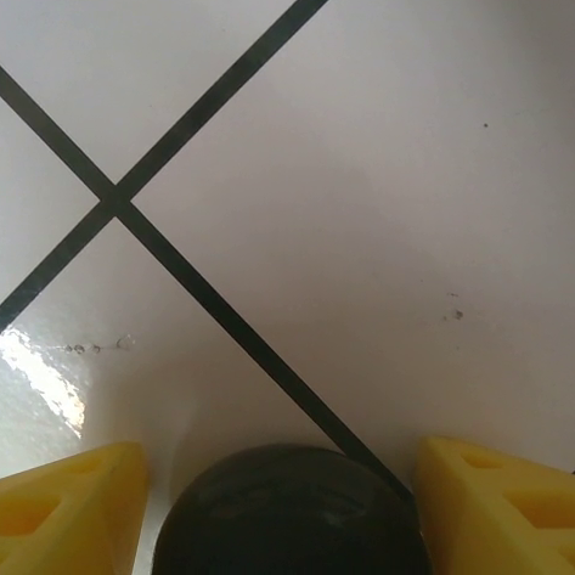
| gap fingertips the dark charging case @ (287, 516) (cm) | 2.3 |
